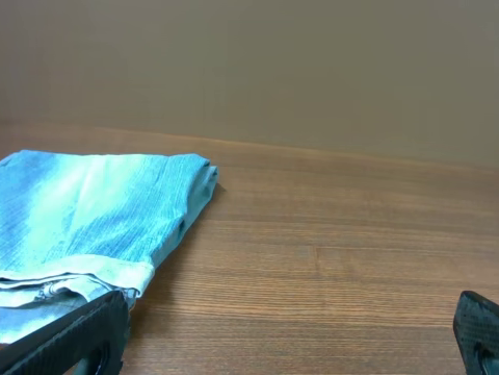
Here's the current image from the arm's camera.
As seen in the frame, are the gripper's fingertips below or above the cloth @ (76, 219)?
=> below
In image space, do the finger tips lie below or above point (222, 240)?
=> below
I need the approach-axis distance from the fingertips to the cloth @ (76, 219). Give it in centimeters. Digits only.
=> 21.3
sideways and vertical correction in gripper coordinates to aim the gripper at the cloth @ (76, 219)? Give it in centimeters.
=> left by 21.6 and down by 10.1
